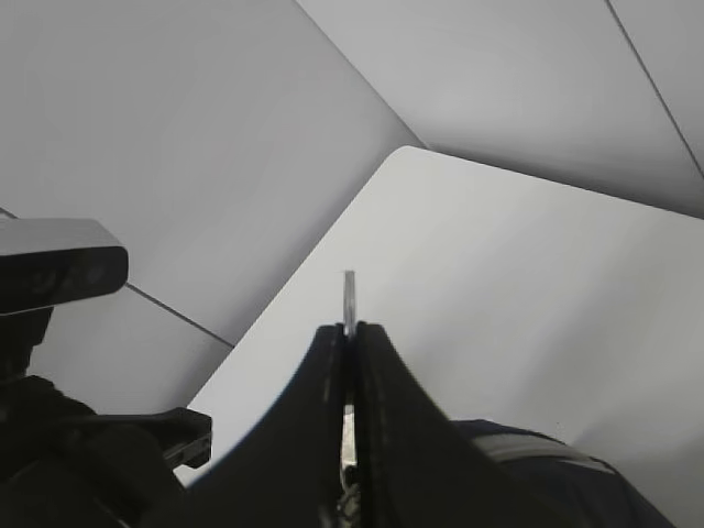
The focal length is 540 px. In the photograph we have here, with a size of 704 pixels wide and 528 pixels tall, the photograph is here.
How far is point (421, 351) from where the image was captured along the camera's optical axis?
466 mm

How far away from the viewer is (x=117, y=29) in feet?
1.886

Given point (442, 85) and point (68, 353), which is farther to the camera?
point (68, 353)

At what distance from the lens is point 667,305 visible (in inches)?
13.18

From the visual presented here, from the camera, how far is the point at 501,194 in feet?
1.678

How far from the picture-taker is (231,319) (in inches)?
29.15

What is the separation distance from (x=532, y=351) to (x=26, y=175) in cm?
54.8

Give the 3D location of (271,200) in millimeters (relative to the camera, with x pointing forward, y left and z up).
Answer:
(701, 109, 56)

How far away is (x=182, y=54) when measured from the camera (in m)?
0.605

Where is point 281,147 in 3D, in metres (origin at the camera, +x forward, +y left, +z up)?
(0.682, 0.093, 0.121)

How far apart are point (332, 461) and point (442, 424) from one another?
0.060 ft

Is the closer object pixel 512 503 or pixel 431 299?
pixel 512 503

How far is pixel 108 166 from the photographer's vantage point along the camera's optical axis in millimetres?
619

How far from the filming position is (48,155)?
0.594 metres

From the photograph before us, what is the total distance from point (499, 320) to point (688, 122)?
0.186m

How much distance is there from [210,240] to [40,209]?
19.0cm

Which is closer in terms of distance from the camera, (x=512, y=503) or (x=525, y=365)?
(x=512, y=503)

